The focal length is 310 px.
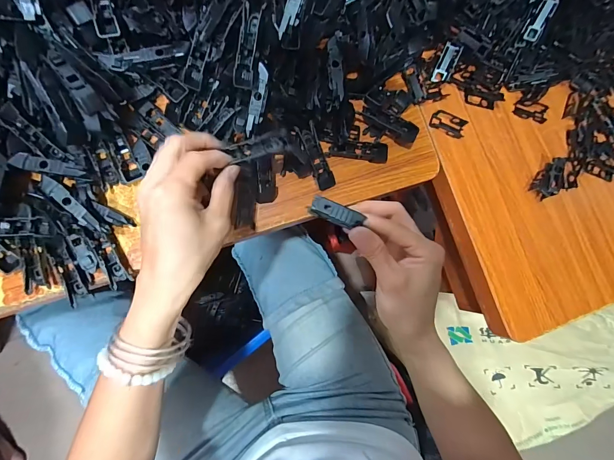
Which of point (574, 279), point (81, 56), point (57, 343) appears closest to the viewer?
point (81, 56)

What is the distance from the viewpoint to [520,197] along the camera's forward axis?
36.5 centimetres

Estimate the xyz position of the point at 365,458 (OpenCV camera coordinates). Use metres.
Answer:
(0.060, 0.233, 0.321)

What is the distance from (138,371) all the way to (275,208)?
0.610 ft

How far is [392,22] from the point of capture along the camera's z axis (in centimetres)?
31.9

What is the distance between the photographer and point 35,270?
0.942 feet

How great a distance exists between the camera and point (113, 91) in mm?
285

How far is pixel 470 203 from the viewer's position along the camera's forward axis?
35.8 centimetres

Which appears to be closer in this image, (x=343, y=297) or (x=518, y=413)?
(x=343, y=297)

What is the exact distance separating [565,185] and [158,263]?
44.3cm

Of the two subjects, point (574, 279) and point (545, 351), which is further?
point (545, 351)

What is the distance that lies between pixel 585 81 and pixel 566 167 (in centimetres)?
11.8

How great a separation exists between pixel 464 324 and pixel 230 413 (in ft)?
1.531

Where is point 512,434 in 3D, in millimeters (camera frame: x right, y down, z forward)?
(413, 410, 631)

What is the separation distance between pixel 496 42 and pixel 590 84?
139mm

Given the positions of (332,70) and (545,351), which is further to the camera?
(545,351)

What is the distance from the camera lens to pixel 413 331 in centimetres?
25.2

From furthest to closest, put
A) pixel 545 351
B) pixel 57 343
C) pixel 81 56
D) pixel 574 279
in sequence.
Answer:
1. pixel 545 351
2. pixel 57 343
3. pixel 574 279
4. pixel 81 56

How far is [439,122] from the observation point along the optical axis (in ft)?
1.199

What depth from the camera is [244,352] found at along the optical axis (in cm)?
55.9

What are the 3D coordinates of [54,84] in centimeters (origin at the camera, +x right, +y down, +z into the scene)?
(-21.7, -12.6, 27.1)

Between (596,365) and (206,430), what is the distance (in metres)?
0.660

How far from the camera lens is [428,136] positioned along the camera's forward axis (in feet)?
1.180
